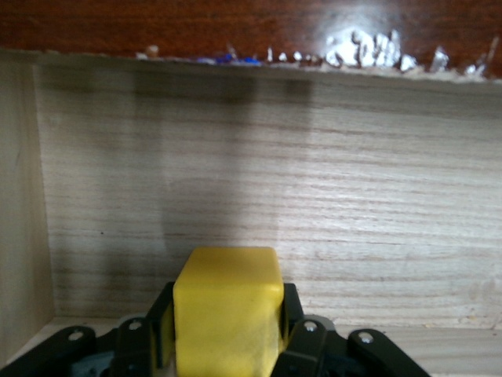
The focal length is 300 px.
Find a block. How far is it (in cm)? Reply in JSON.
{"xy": [229, 288], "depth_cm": 13.4}
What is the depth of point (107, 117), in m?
0.165
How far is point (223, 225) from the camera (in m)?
0.177
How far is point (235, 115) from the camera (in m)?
0.167
